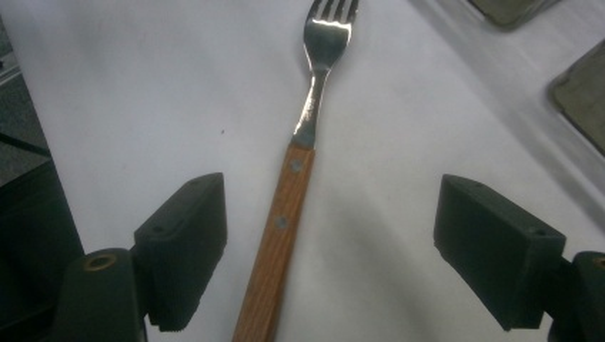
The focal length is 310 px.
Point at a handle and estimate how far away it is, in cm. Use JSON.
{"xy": [258, 314], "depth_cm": 13.0}
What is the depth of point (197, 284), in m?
0.077
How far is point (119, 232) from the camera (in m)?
0.156
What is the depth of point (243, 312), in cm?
13.2
